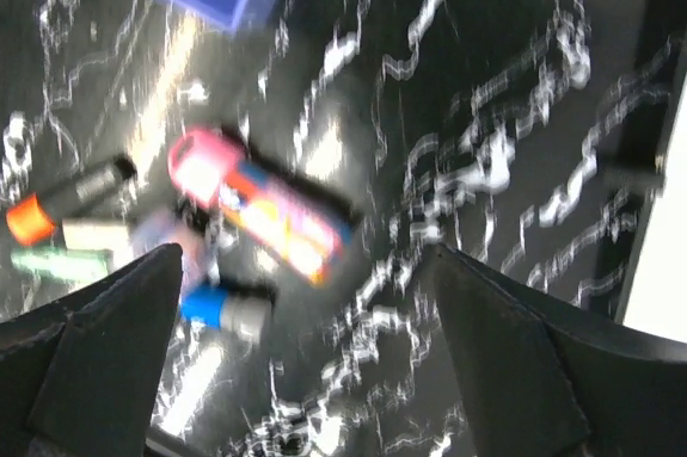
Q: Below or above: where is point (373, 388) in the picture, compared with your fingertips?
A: In the picture, point (373, 388) is below the fingertips.
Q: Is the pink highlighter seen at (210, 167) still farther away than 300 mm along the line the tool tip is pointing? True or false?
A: False.
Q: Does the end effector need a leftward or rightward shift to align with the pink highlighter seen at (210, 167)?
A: Should be left.
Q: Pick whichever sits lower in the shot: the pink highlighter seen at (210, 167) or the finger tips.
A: In the shot, the finger tips appear lower than the pink highlighter seen at (210, 167).
